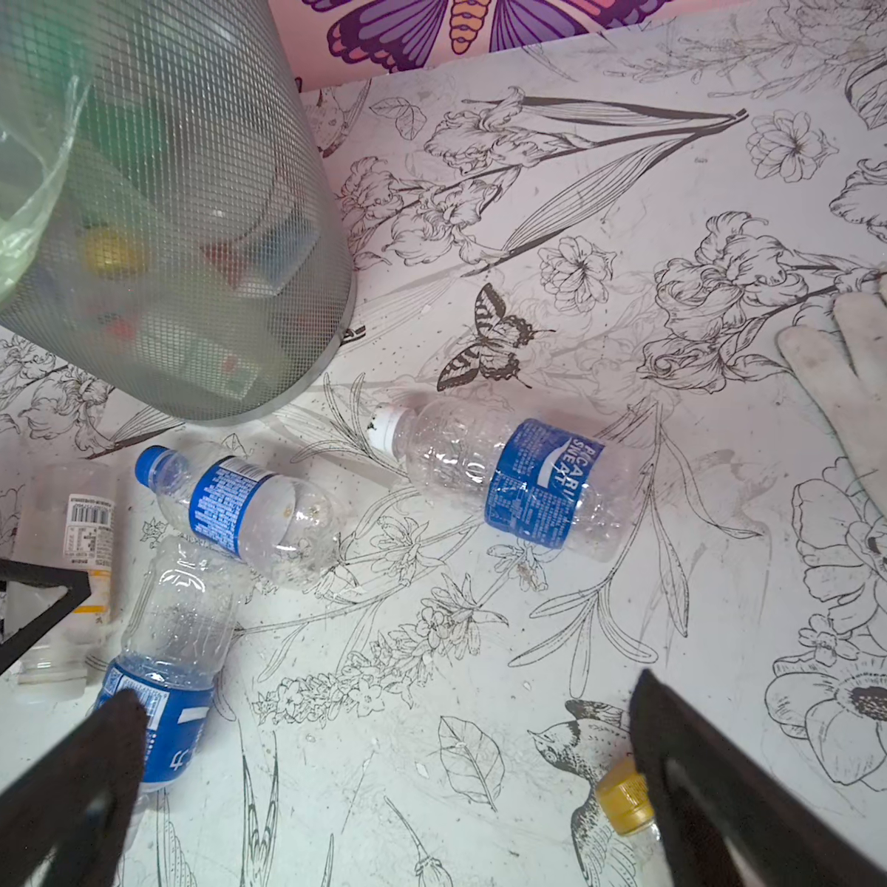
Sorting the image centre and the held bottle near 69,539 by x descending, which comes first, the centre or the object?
The centre.
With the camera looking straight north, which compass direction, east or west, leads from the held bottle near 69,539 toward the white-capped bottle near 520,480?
East.
